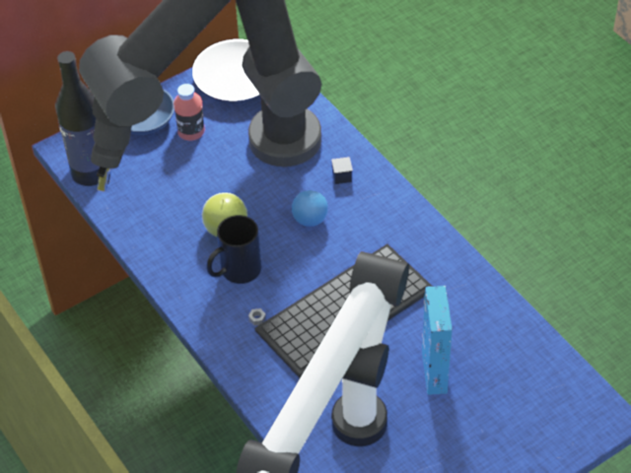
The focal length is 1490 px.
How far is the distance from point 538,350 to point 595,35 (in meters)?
1.70

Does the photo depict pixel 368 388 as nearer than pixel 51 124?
Yes

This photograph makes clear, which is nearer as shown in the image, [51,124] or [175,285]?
[175,285]

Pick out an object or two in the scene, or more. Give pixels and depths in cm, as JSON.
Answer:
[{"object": "bottle", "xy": [76, 122], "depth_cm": 268.8}, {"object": "bowl", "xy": [224, 72], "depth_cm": 300.4}]

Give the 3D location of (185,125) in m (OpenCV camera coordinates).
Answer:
(-0.250, -0.214, 2.861)

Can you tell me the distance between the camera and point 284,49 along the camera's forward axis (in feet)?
8.67

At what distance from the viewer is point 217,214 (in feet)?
8.79

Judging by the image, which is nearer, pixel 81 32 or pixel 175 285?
pixel 175 285

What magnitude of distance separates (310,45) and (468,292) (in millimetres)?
1556

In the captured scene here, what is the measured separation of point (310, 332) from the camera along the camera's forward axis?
2.57 m

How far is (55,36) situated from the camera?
2910 mm

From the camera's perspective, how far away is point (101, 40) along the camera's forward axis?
100.20 inches

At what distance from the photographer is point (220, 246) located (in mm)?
2604

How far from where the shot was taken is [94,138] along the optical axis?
262.8 cm

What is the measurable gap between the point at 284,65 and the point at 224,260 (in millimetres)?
368

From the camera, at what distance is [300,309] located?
260.8 centimetres

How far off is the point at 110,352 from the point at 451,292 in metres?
1.06

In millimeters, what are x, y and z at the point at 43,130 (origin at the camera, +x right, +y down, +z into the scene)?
(-559, -218, 3059)
